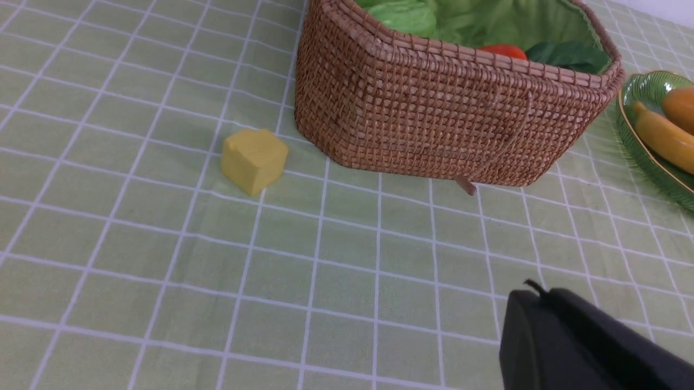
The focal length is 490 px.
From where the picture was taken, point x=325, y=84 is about 383 mm away.
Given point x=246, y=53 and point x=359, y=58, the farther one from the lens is point x=246, y=53.
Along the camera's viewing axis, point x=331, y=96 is 386 mm out.
